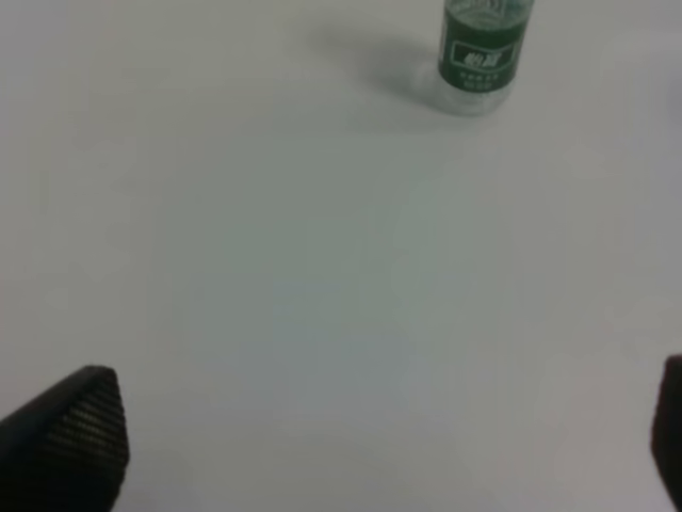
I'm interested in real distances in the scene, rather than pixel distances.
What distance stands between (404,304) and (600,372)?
0.362ft

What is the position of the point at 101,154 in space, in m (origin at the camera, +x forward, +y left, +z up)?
(0.444, 0.167, 0.072)

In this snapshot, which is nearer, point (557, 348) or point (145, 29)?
point (557, 348)

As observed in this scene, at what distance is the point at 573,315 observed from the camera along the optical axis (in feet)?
1.211

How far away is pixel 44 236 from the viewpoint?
401 millimetres

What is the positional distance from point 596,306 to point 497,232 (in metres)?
0.074

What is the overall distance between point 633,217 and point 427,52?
0.682ft

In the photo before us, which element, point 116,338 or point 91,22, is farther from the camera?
point 91,22

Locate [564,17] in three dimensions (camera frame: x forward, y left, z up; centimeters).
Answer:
(54.9, -18.3, 20.4)

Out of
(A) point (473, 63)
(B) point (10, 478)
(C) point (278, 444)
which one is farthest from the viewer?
(A) point (473, 63)

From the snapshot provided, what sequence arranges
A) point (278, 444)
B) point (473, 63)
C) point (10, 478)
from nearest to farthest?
point (10, 478) < point (278, 444) < point (473, 63)

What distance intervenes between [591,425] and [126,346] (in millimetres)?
248

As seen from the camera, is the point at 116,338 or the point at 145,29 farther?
the point at 145,29

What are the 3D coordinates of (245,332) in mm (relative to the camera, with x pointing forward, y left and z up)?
(360, 57, -40)

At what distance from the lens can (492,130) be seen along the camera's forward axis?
462mm

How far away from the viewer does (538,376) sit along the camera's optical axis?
0.345 meters

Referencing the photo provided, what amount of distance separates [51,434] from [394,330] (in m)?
0.276

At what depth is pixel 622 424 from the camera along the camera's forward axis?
0.329m

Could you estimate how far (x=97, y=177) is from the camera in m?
0.431

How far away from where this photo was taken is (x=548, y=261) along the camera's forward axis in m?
0.392

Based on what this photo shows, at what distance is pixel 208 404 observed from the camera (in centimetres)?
33.3

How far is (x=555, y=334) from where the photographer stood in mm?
361

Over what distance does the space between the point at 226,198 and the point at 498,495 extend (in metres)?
0.241
